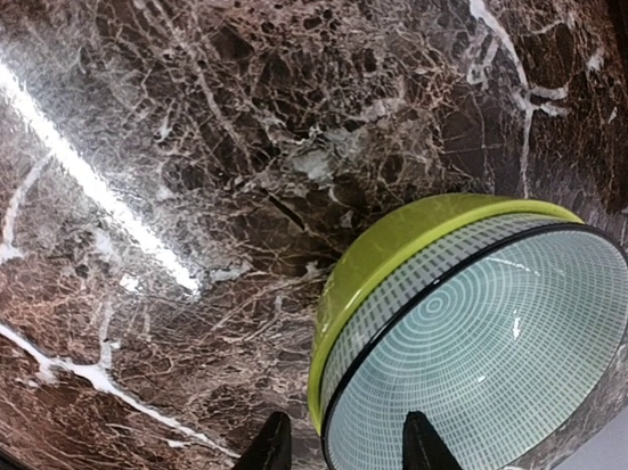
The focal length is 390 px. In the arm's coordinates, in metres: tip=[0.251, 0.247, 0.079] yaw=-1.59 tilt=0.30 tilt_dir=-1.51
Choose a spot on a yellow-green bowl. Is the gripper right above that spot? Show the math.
Yellow-green bowl: at (345, 288)
Spot straight below the gripper: (345, 424)
Offset right in the picture ≈ 0.006 m
Offset up in the picture ≈ 0.030 m
Picture right, in the arm's axes = (cos(yaw), sin(yaw)) = (cos(-1.59), sin(-1.59)) = (-0.019, -1.000)
Picture up, in the arm's axes = (-sin(yaw), cos(yaw)) = (1.000, -0.019)
Move = offset right × picture right + offset up × picture up = 0.006 × (-0.019, -1.000) + 0.030 × (1.000, -0.019) = (0.030, -0.007) m
New position = tip + move = (0.251, 0.247) + (0.030, -0.007) = (0.281, 0.240) m
Length of the move = √(0.030² + (-0.007)²) = 0.031 m
Lined up (within 0.02 m)? 0.031 ≥ 0.02, so no
